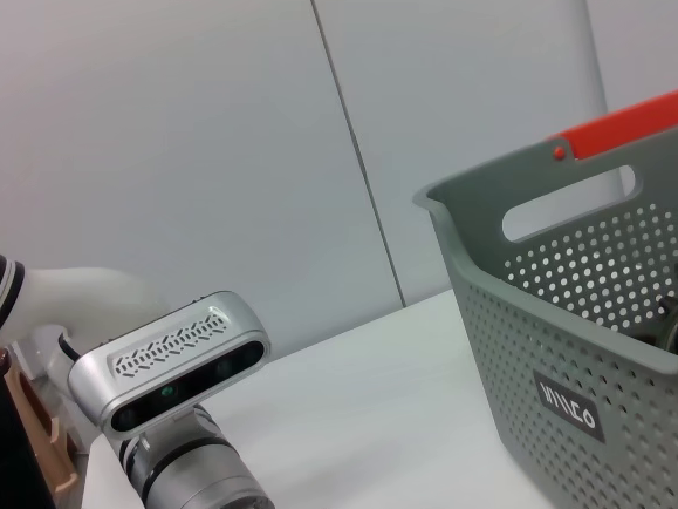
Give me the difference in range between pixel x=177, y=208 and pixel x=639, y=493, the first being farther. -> 469 mm
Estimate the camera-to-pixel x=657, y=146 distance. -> 522 mm
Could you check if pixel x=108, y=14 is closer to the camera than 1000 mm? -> yes
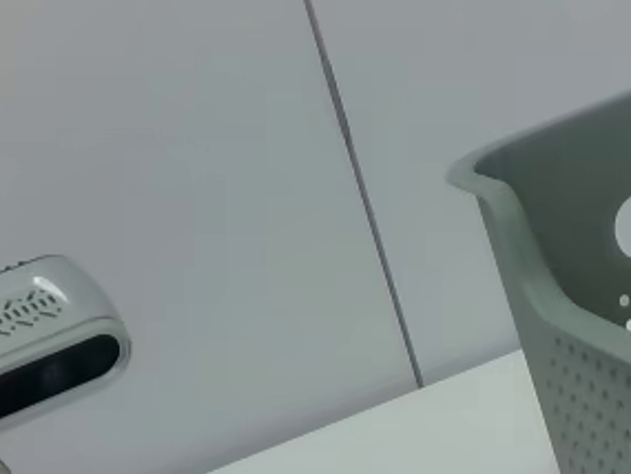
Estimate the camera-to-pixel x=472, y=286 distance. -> 865 mm
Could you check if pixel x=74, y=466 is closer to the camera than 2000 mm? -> yes
